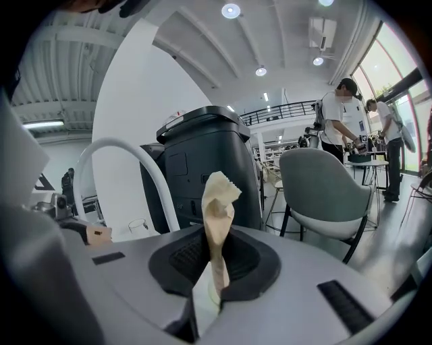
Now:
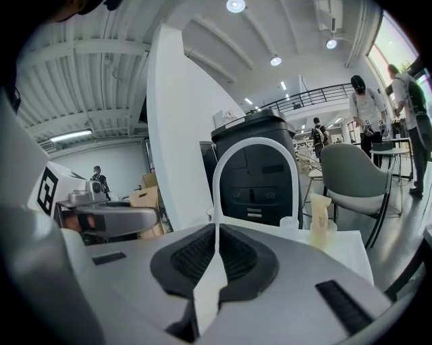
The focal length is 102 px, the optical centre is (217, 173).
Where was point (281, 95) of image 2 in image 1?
[262, 105]
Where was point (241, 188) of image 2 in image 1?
[183, 198]
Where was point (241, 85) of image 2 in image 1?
[225, 92]
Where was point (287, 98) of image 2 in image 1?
[268, 109]
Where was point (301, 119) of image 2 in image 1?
[278, 130]
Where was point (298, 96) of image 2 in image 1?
[278, 108]
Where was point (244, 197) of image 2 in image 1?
[186, 208]
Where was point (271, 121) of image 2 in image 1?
[219, 121]
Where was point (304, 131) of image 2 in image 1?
[280, 142]
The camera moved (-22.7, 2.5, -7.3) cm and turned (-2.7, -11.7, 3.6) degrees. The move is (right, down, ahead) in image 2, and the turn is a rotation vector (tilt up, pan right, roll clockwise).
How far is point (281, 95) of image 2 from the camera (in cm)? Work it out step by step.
In image 1: (262, 105)
Lens distortion: too large to triangulate
Estimated depth ~ 419.1 cm
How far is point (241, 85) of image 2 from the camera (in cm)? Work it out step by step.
In image 1: (225, 92)
Lens distortion: too large to triangulate
Estimated depth ~ 428.1 cm
